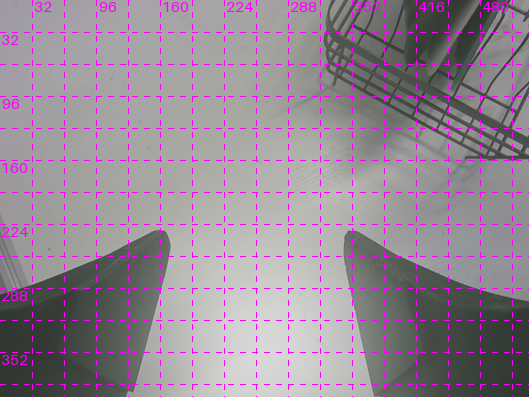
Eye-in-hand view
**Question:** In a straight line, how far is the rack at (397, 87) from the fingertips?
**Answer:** Approx. 0.235 metres.

